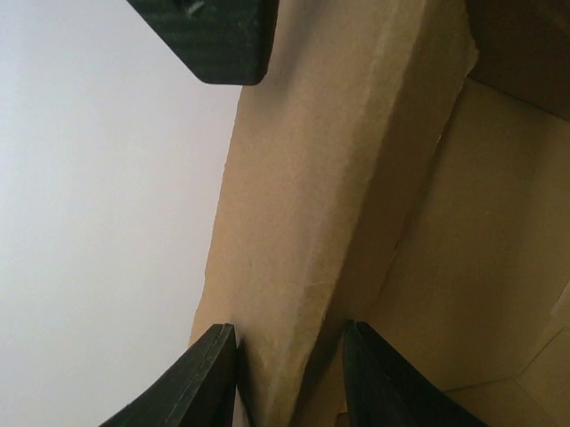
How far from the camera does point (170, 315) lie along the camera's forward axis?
54.2 centimetres

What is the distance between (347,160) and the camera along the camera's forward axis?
70mm

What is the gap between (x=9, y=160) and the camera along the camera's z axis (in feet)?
1.434

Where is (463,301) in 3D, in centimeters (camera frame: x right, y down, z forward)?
(8.9, 4.3, 17.7)

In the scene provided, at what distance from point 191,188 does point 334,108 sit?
499mm

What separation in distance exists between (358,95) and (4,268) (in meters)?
0.540

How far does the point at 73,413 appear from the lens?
0.489m

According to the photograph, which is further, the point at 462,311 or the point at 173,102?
the point at 173,102

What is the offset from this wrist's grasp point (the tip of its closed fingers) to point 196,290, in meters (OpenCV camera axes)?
(-0.149, 0.084, 0.464)

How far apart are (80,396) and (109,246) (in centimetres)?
21.6

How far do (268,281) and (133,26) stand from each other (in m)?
0.539

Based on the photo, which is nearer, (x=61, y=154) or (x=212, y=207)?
(x=61, y=154)

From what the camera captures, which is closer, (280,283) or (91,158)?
(280,283)

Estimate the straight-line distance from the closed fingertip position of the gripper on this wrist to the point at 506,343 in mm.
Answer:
178

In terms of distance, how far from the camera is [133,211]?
0.508m

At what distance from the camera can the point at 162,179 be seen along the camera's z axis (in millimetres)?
524

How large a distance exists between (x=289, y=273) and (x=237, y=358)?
3.8 centimetres

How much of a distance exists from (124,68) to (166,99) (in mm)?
68

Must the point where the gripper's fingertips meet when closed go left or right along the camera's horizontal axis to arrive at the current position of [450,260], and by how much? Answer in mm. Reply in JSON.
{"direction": "right", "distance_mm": 76}

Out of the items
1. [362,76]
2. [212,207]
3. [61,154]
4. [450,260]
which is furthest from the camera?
[212,207]

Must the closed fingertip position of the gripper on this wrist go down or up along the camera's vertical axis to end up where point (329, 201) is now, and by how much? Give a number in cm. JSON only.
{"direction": "up", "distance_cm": 3.8}

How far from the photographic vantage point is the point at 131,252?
511 millimetres

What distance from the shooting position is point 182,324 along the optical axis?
21.71 inches

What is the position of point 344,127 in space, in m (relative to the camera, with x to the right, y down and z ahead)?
(0.011, -0.018, 0.070)

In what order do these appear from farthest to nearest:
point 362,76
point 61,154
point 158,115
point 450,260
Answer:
point 158,115 → point 61,154 → point 450,260 → point 362,76

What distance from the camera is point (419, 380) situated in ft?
0.200

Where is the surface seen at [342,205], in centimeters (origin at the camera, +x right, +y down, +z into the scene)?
(1.1, -0.2, 7.2)
